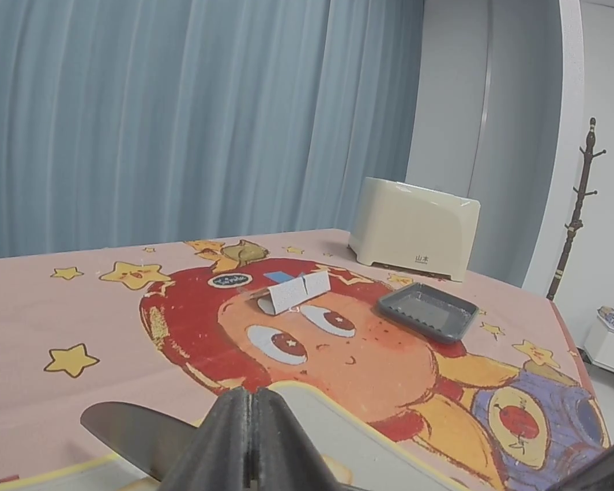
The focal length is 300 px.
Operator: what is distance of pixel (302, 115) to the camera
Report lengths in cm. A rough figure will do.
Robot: 136 cm or so.
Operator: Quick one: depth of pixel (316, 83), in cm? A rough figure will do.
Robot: Its depth is about 138 cm.
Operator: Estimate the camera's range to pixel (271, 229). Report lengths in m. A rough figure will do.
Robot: Roughly 1.42 m from the viewpoint.
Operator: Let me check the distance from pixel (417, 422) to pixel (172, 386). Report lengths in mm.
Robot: Best guess: 169 mm.
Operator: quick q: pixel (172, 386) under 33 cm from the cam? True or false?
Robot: True.
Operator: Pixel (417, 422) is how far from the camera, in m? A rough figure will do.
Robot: Somewhere near 0.19 m.
